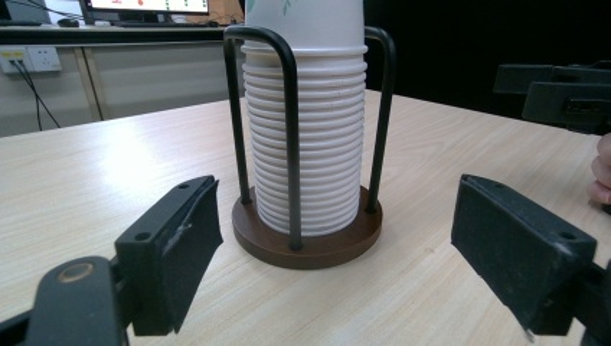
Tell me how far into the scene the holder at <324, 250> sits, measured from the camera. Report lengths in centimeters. 18.6
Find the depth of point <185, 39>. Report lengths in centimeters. 147.3
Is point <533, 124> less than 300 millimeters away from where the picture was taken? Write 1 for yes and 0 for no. 0
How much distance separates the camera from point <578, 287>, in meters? 0.062
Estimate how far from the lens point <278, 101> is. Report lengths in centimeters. 16.4
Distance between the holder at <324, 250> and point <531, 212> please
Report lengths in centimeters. 12.7
